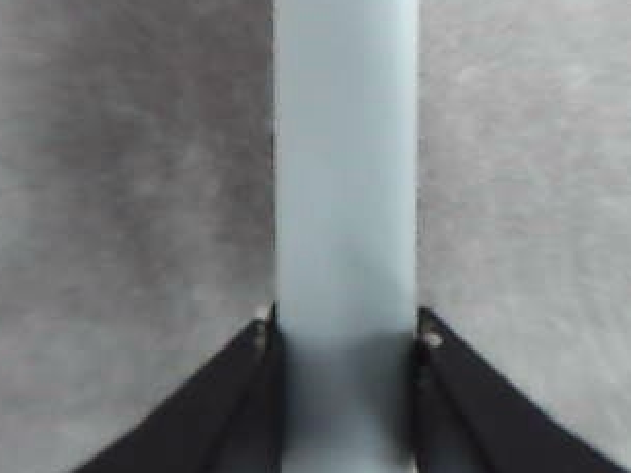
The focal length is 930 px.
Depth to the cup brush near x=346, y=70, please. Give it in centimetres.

11.3 cm

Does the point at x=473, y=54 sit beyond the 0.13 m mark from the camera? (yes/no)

yes

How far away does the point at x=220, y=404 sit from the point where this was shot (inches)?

4.1 in

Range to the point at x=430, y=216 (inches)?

9.3 in

